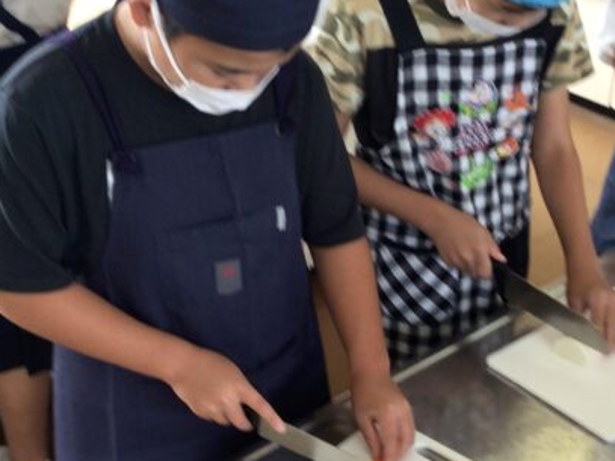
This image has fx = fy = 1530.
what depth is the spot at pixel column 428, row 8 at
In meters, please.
1.92

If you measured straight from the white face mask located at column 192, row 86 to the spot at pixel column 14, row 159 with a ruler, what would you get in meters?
0.20

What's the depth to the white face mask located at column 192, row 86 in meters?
1.62

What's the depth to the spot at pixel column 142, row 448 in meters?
1.84

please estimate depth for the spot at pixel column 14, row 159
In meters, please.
1.61

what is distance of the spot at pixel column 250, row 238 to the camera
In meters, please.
1.75

